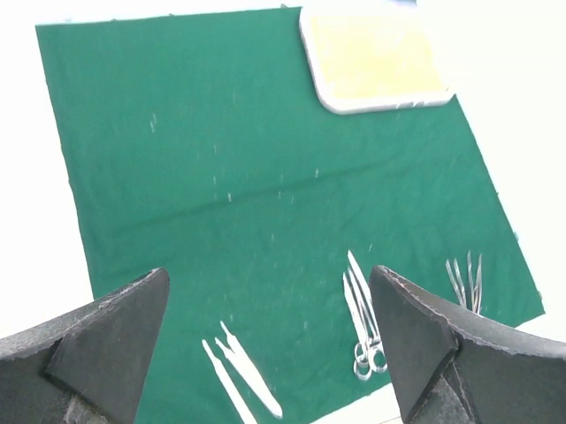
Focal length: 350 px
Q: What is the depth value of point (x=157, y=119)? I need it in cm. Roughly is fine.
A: approx. 46 cm
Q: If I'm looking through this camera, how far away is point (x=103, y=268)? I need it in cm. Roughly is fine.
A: approx. 40 cm
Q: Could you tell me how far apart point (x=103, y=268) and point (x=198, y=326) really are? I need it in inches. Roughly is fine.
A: approx. 5 in
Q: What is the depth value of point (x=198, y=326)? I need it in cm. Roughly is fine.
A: approx. 41 cm
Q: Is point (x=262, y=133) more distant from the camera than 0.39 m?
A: yep
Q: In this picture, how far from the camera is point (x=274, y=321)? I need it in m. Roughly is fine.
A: approx. 0.44 m
